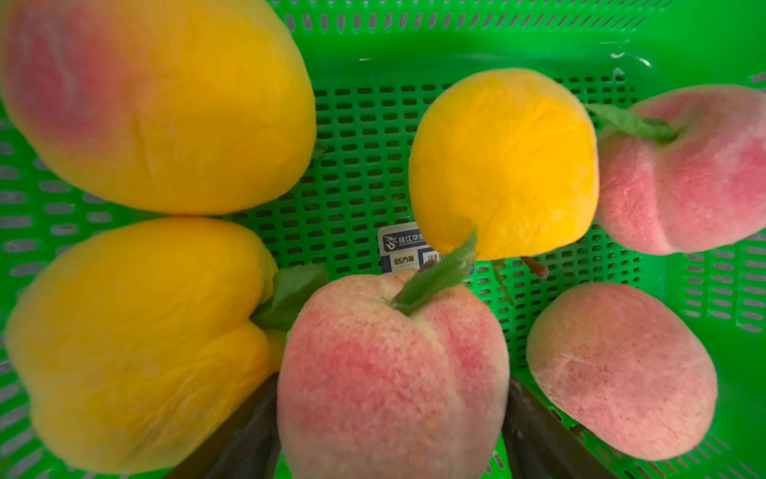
how much to nudge the hand left or right for the pink-red toy peach at (682, 198)
(in cm) Positive means left.
-12.9
hand lined up w/ the frontmost yellow peach at (158, 98) to within 4 centimetres? (yes/no)
No
Please report the distance between the fingertips and the green basket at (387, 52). (in cm)
14.4
